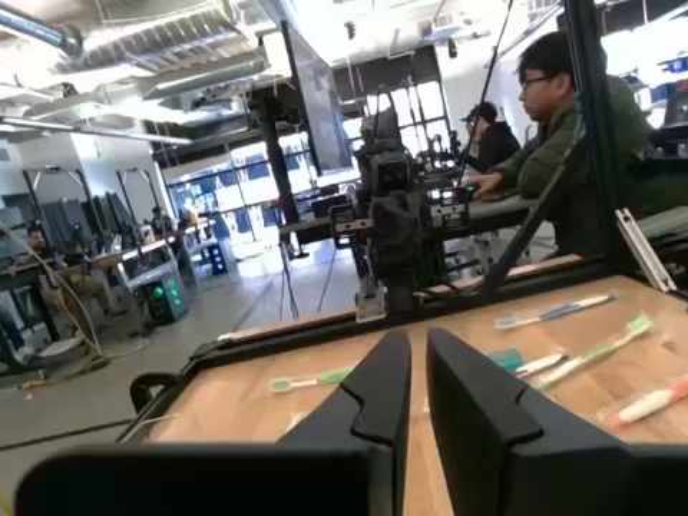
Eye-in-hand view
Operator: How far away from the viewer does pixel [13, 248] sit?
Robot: The range from the camera to pixel [13, 248] is 4.30 m.
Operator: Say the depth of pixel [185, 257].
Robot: In this image, the depth of pixel [185, 257] is roughly 5.40 m.
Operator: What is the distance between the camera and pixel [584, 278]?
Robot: Along the camera's viewing axis, pixel [584, 278] is 0.73 m out.
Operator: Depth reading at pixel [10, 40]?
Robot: In this image, the depth of pixel [10, 40] is roughly 3.96 m.
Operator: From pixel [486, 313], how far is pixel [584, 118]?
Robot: Straight-line distance, pixel [486, 313] to pixel [584, 118]: 0.34 m.
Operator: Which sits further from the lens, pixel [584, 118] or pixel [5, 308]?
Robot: Of pixel [5, 308] and pixel [584, 118], the camera is farther from pixel [5, 308].
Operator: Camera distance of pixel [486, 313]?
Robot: The camera is separated from pixel [486, 313] by 0.71 m.
